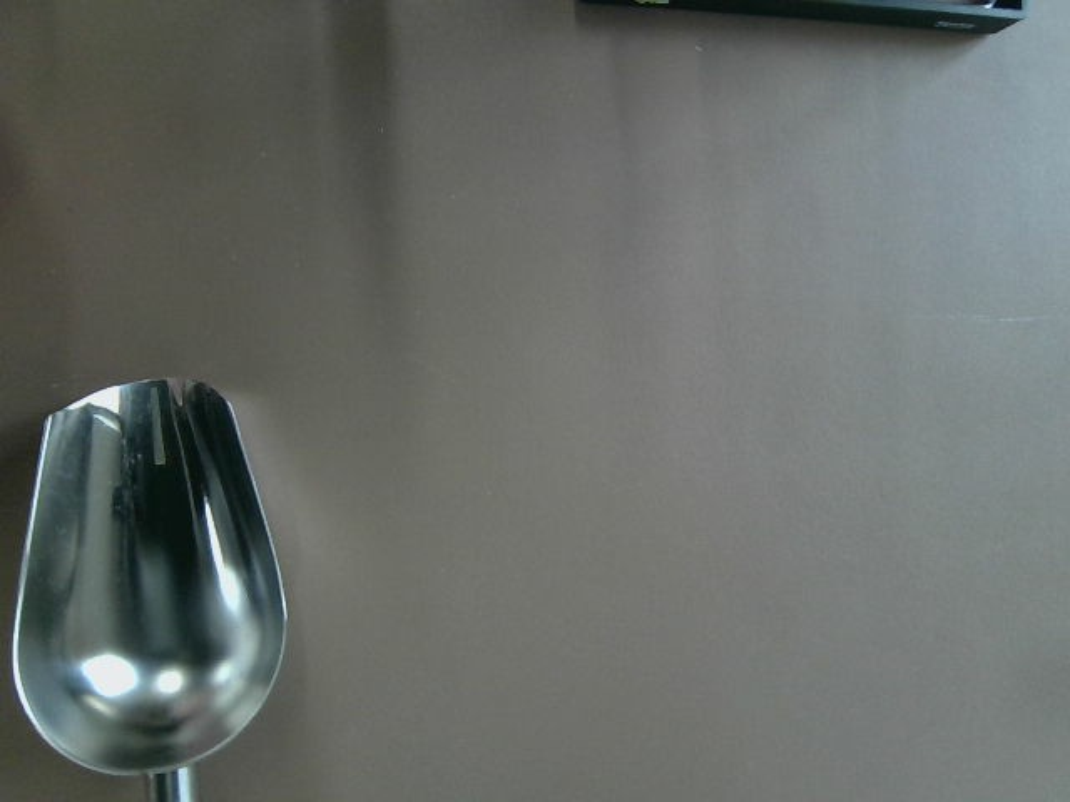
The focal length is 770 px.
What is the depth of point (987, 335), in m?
0.377
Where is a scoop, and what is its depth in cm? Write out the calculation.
Location: (151, 617)
Endpoints: (21, 576), (282, 602)
Span in pixels = √((282 − 21)² + (602 − 576)²) = 262 px
Actual span ≈ 9.5 cm
Depth = focal length × actual span / span in pixels = 770 × 9.5 / 262 = 27.9 cm
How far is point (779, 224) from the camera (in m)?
0.361
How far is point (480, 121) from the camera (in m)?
0.340
